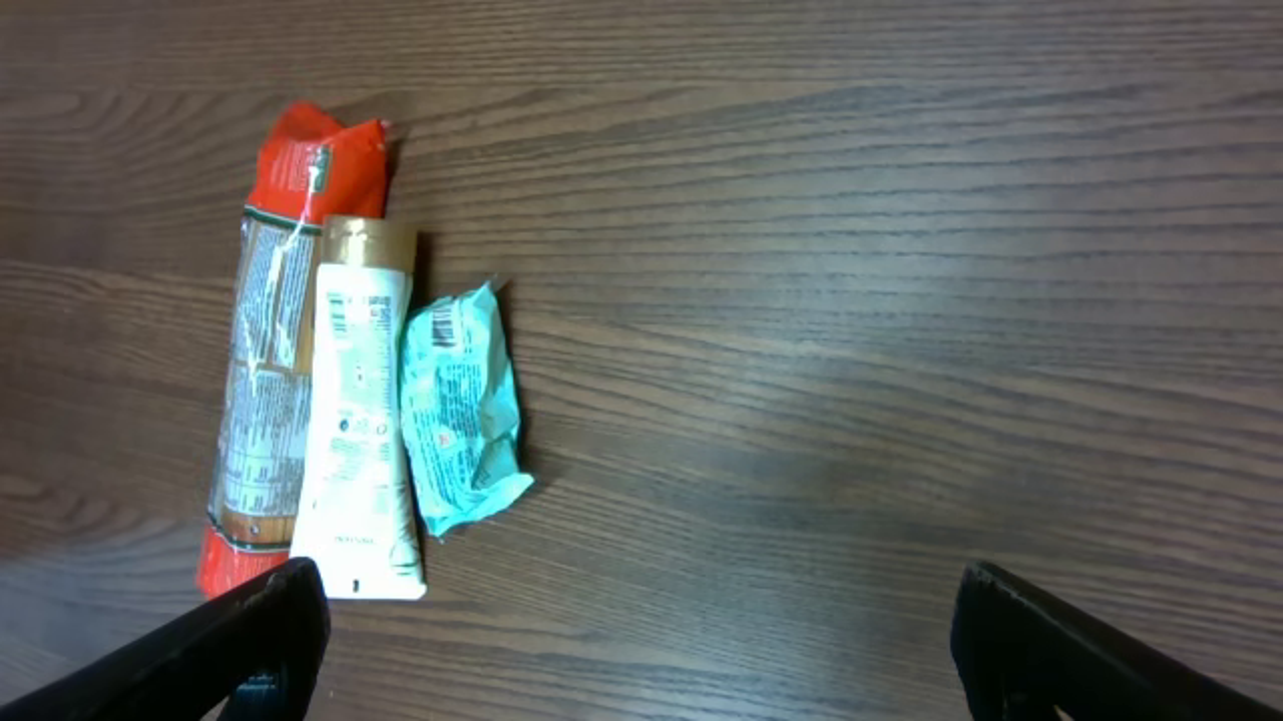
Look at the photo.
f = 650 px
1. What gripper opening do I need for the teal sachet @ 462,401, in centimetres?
6.2 centimetres
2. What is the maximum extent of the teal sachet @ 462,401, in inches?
4.5 inches
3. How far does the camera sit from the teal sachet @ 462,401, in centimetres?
33.4 centimetres
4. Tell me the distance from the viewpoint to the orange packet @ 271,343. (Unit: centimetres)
35.5 centimetres
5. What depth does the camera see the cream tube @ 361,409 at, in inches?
13.4 inches
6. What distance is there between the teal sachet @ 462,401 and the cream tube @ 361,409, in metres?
0.055 metres
